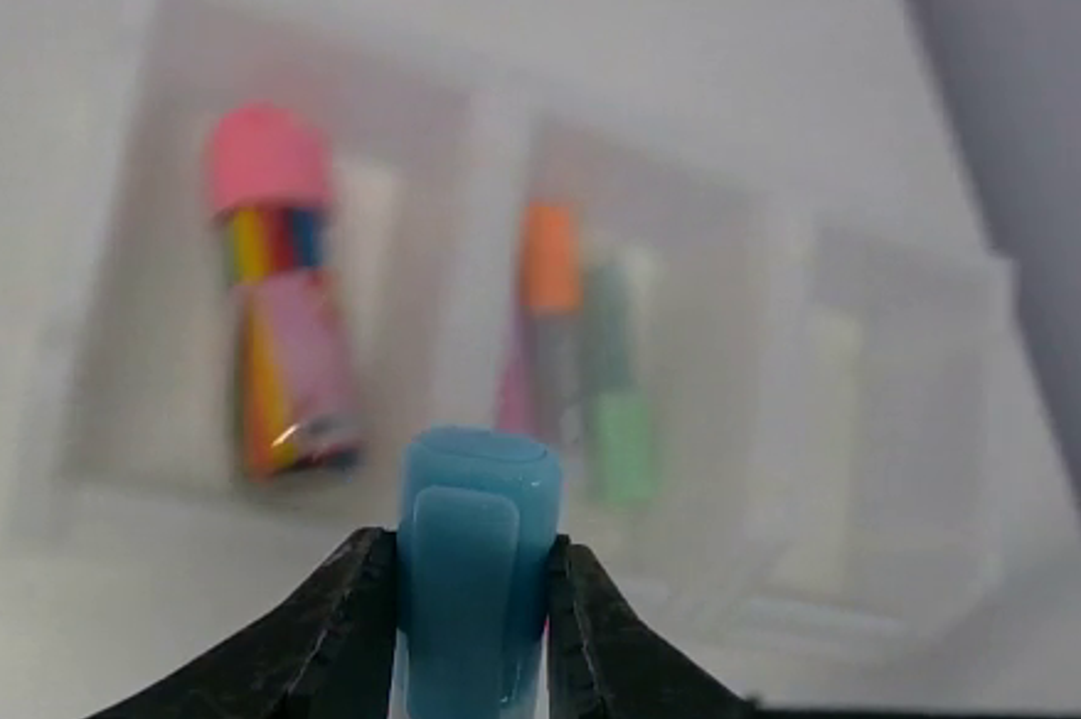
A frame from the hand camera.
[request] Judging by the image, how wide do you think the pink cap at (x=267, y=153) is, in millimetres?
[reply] 39
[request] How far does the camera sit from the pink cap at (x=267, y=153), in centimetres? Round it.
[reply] 32
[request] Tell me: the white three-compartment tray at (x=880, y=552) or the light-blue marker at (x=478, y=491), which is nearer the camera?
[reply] light-blue marker
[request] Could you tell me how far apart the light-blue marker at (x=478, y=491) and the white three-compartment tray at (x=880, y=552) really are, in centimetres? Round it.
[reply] 36
